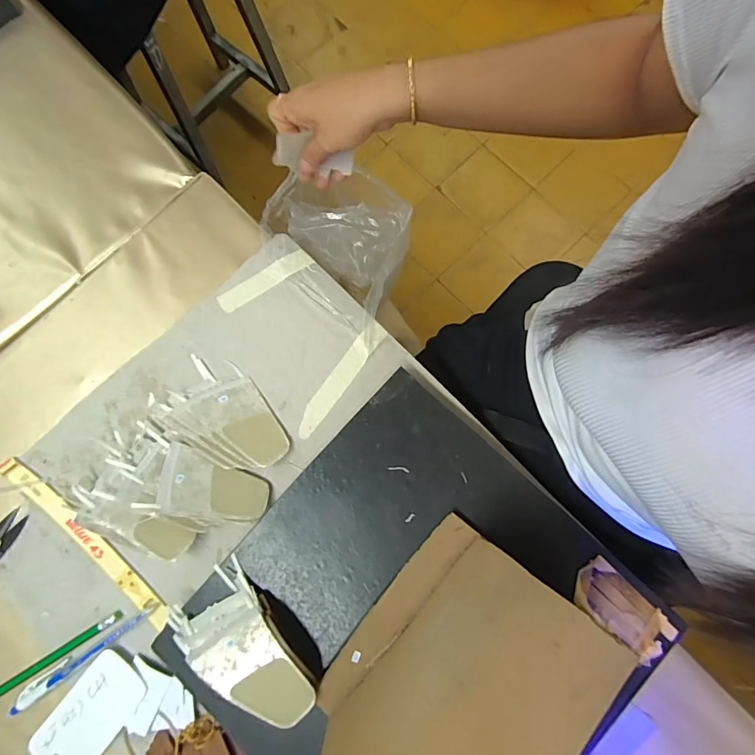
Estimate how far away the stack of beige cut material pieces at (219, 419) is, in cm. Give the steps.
Opposite edges: (189, 357), (290, 445)
True size across the line of sight ≈ 12.1 cm
Size in the image = √((290 - 189)² + (445 - 357)²) = 134 px
Focal length ≈ 430 px
Depth = focal length · true size / size in the image = 430 · 12.1 / 134 = 38.8 cm
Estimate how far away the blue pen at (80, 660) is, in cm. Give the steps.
Opposite edges: (9, 708), (158, 606)
True size across the line of sight ≈ 14.9 cm
Size in the image = √((158 - 9)² + (708 - 606)²) = 181 px
Depth = focal length · true size / size in the image = 430 · 14.9 / 181 = 35.4 cm
